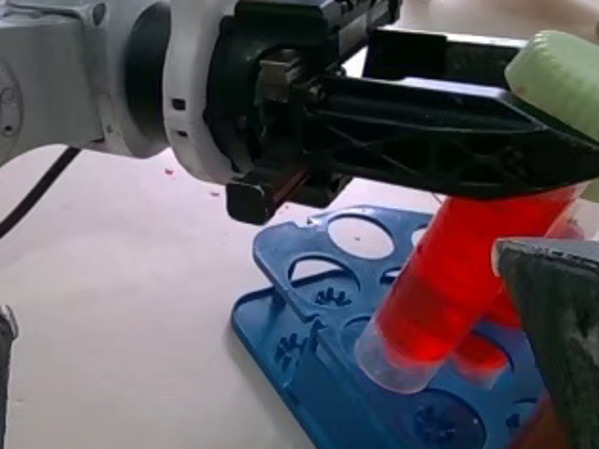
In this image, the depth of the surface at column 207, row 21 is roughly 20.7 cm.
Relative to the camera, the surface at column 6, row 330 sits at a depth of 9.6 cm.
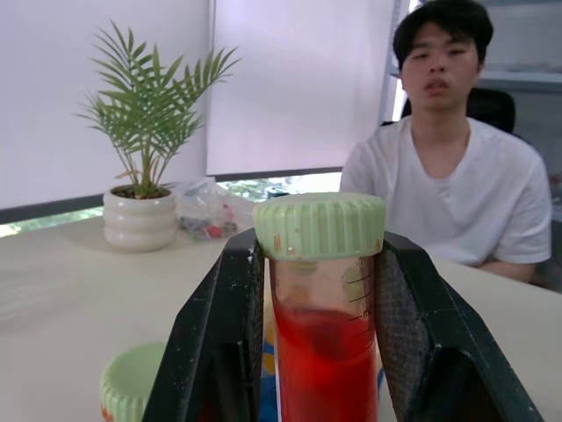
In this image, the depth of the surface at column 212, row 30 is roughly 96.1 cm.
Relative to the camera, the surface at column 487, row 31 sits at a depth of 75.6 cm.
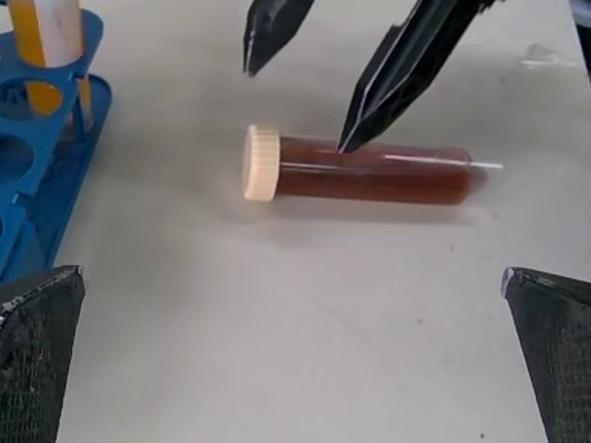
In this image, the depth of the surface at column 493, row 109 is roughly 35.5 cm.
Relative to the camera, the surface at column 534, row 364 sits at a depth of 9.6 cm.
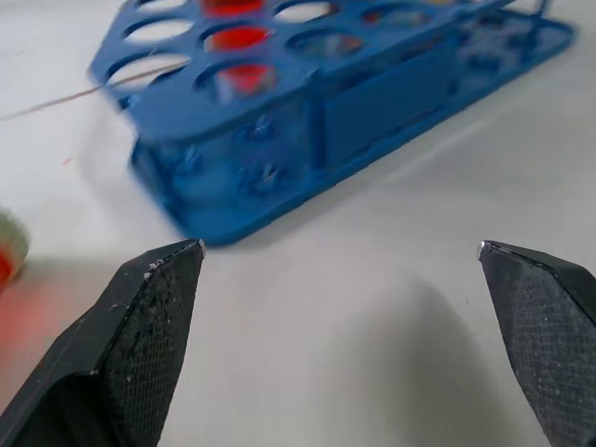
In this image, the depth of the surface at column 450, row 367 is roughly 10.1 cm.
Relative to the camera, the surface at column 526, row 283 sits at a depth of 7.8 cm.
